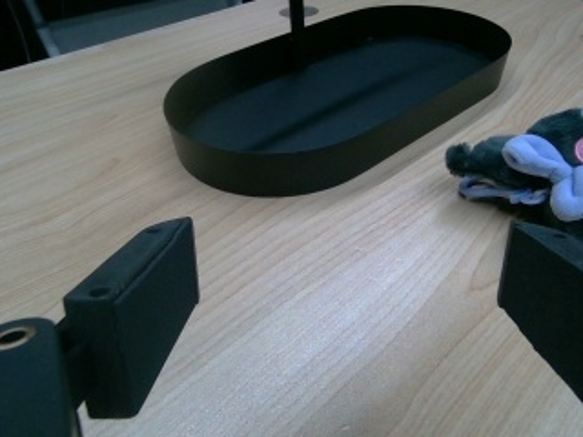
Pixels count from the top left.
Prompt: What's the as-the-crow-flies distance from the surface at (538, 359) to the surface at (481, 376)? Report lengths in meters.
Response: 0.025

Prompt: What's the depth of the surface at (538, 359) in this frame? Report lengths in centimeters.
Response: 14.9

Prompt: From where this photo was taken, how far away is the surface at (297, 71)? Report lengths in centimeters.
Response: 34.9

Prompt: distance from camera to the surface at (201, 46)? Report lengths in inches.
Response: 16.7

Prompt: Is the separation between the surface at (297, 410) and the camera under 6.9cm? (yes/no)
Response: No

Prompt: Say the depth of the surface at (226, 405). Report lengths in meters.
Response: 0.147

